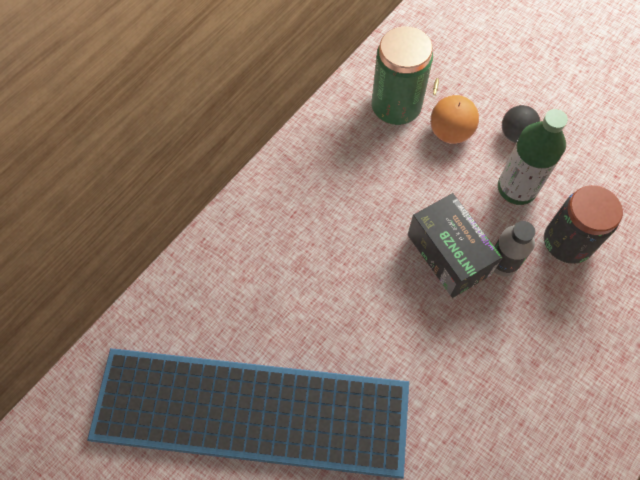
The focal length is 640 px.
Could you work out the distance between the bottle @ (514, 247) and pixel (55, 354)? Answer in a sentence.
distance from the bottle @ (514, 247) to pixel (55, 354) is roughly 101.7 centimeters
What depth does the camera see the keyboard @ (253, 412) at? Answer in a sentence.
The z-distance from the camera to the keyboard @ (253, 412) is 89.0 centimeters.
In the actual world, the ball @ (518, 121) is how far from the box @ (453, 245)? Answer in a sentence.
The box @ (453, 245) lies at a distance from the ball @ (518, 121) of about 25.8 centimeters.
